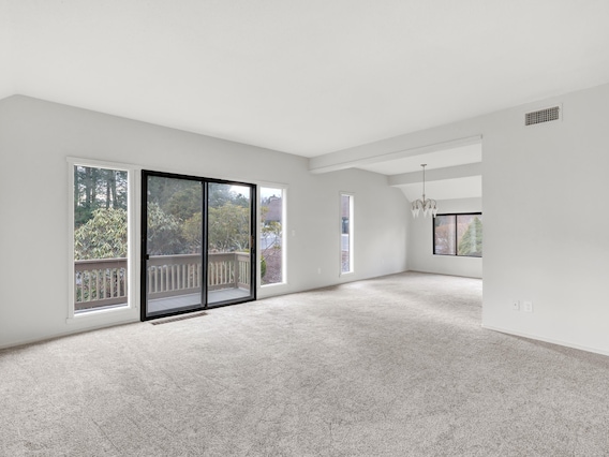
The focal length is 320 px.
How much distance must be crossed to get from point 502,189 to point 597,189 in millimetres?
869

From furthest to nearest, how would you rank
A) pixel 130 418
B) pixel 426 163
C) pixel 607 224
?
pixel 426 163 → pixel 607 224 → pixel 130 418

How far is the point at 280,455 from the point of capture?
5.92ft

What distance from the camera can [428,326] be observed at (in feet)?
13.8

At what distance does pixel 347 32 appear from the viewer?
93.5 inches

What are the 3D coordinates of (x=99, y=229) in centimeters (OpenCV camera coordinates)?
(-265, 1, 411)

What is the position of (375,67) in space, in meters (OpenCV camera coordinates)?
(0.64, -1.44, 2.90)

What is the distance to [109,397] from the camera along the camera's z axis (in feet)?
7.85

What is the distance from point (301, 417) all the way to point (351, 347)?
1.40 meters

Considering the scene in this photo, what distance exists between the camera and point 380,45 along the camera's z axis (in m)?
2.55

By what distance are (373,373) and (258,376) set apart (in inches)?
39.3

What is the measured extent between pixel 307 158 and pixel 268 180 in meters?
1.17

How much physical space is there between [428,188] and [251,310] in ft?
19.7

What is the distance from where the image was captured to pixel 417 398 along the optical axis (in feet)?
7.93

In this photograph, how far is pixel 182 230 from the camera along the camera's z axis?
15.7ft

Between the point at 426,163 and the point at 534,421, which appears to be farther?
the point at 426,163

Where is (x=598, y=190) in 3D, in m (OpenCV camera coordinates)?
(3.02, -0.39, 3.38)

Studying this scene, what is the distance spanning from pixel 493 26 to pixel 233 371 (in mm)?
3399

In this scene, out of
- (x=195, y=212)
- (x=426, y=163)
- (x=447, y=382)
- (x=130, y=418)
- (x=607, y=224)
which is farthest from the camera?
(x=426, y=163)

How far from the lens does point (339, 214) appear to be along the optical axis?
7.32m

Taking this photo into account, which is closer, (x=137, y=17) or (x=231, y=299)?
(x=137, y=17)

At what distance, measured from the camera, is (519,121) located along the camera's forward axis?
3.86m
